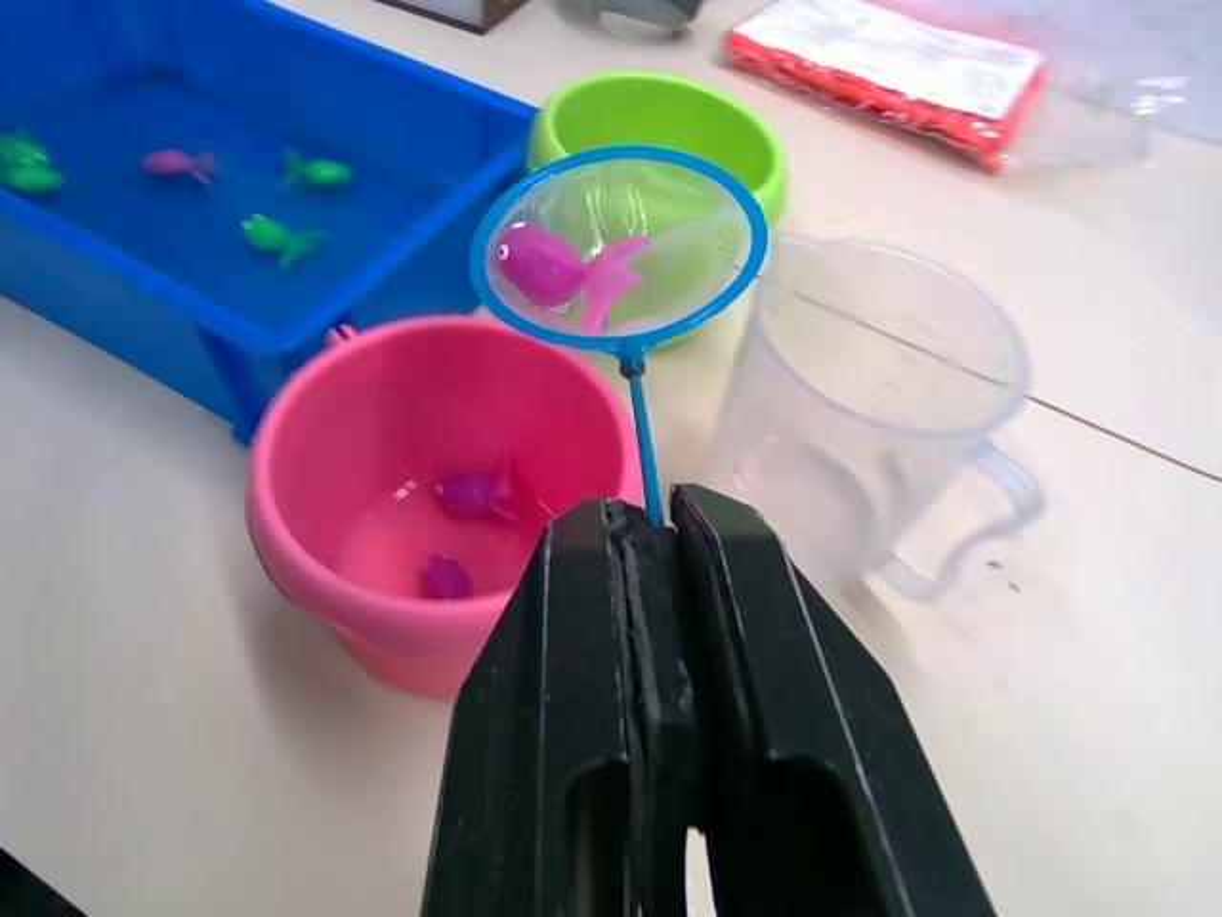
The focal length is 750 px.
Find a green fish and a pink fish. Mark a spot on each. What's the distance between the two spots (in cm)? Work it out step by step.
Green fish: pixel (264, 234), depth ≈ 35.1 cm
Pink fish: pixel (596, 277), depth ≈ 19.3 cm
Offset in the image plane ≈ 17.0 cm
Depth offset = 35.1 - 19.3 = 15.8 cm
Total distance = √(offset in the image plane² + depth offset²) = √(17.0² + 15.8²) = 23.2 cm
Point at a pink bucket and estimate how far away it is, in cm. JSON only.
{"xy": [413, 402], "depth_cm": 24.4}
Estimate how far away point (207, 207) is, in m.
0.367
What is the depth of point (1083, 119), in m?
0.536
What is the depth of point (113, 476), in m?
0.282
